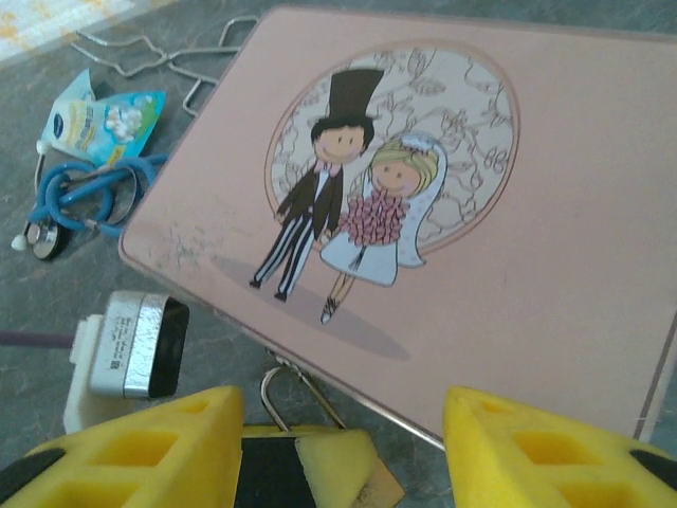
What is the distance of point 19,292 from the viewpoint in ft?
1.204

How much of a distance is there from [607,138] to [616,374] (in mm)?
85

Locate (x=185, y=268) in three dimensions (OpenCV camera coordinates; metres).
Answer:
(-0.076, 0.009, 0.200)

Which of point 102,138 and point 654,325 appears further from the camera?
point 102,138

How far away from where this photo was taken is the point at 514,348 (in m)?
0.138

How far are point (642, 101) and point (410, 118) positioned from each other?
0.088 m

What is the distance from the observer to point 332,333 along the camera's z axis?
16.2 centimetres

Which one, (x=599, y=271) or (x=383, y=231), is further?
(x=383, y=231)

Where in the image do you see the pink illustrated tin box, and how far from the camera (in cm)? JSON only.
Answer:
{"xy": [498, 265], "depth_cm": 14.9}

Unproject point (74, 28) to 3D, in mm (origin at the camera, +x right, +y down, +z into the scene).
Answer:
(-338, -281, 517)

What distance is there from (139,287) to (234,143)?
6.56 inches

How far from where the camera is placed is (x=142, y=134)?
14.49 inches

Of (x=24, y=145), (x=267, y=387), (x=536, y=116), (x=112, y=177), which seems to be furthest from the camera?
(x=24, y=145)

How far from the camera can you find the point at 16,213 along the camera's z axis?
41.4 centimetres

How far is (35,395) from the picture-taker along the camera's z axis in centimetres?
31.7

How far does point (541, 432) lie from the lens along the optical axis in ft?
0.230

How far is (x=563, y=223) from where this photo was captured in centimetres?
14.7

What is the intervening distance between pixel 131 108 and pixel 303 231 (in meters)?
0.287
